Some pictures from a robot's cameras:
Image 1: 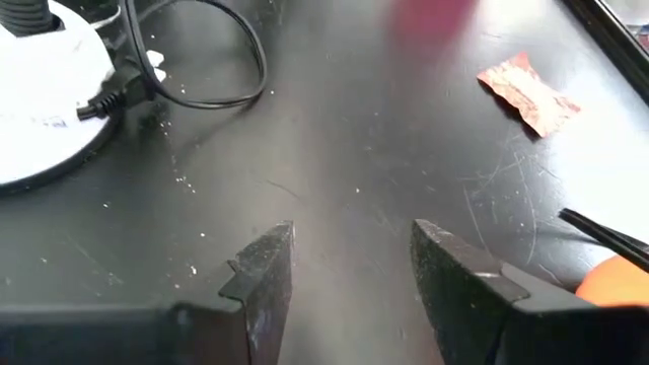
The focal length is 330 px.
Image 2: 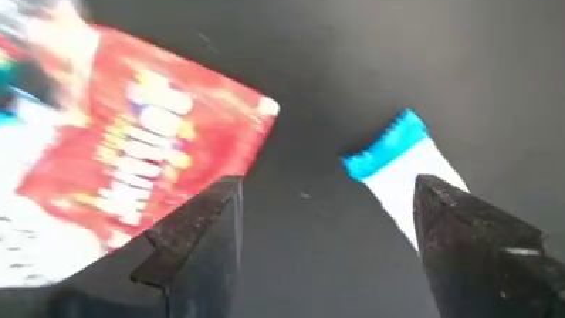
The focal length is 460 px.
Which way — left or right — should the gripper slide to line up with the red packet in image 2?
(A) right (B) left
B

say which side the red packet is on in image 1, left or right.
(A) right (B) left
A

